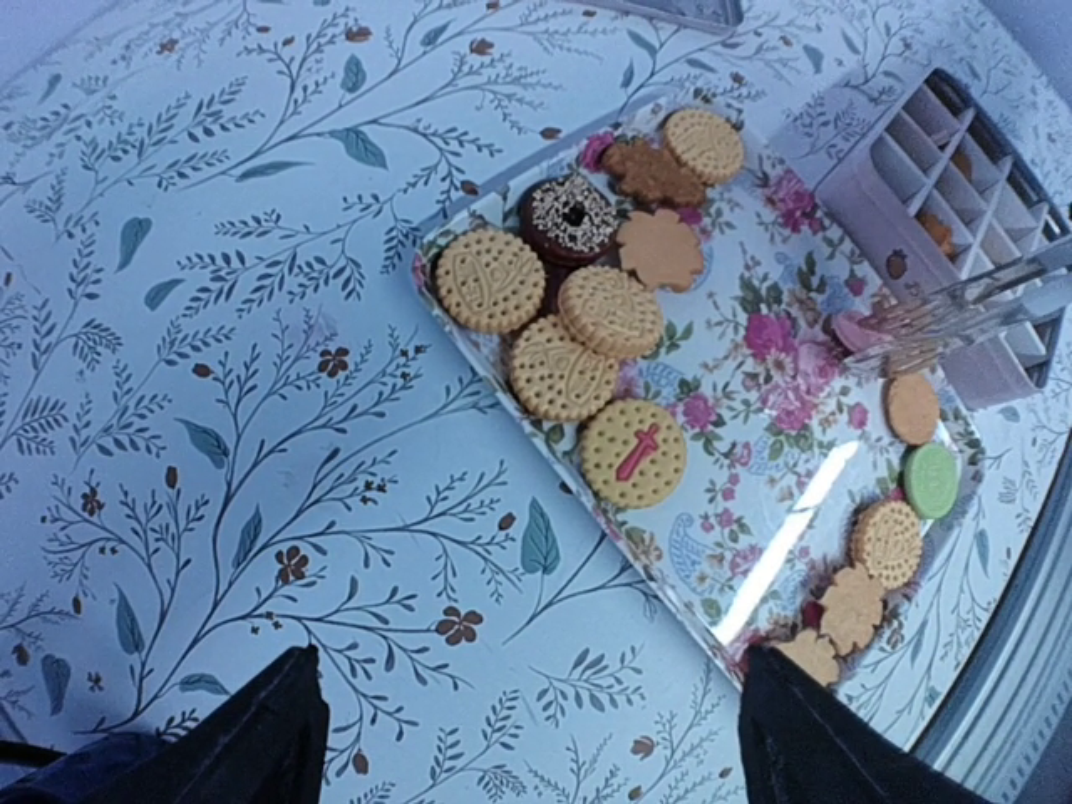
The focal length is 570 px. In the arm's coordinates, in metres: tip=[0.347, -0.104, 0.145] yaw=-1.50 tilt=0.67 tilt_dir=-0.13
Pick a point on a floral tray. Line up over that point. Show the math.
Floral tray: pixel (794, 448)
Going straight down, the gripper lands at: (480, 586)
Error right in the picture ≈ 0.154 m
Error up in the picture ≈ 0.059 m
Picture right, in the arm's axes = (cos(yaw), sin(yaw)) = (cos(-1.50), sin(-1.50)) = (0.071, -0.997)
Picture up, in the arm's axes = (-sin(yaw), cos(yaw)) = (0.997, 0.071)
Move = error right × picture right + error up × picture up = 0.154 × (0.071, -0.997) + 0.059 × (0.997, 0.071) = (0.070, -0.149) m
Goal = tip + move = (0.347, -0.104) + (0.070, -0.149) = (0.417, -0.253) m
Length of the move = √(0.070² + (-0.149)²) = 0.165 m
Already lined up (within 0.02 m)? 0.165 ≥ 0.02, so no
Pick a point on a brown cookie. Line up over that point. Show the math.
Brown cookie: pixel (649, 175)
Going straight down, the gripper lands at: (480, 586)
Error right in the picture ≈ 0.080 m
Error up in the picture ≈ 0.195 m
Picture right, in the arm's axes = (cos(yaw), sin(yaw)) = (cos(-1.50), sin(-1.50)) = (0.071, -0.997)
Picture up, in the arm's axes = (-sin(yaw), cos(yaw)) = (0.997, 0.071)
Move = error right × picture right + error up × picture up = 0.080 × (0.071, -0.997) + 0.195 × (0.997, 0.071) = (0.200, -0.066) m
Goal = tip + move = (0.347, -0.104) + (0.200, -0.066) = (0.547, -0.170) m
Length of the move = √(0.200² + (-0.066)²) = 0.211 m
Already lined up (within 0.02 m)? 0.211 ≥ 0.02, so no
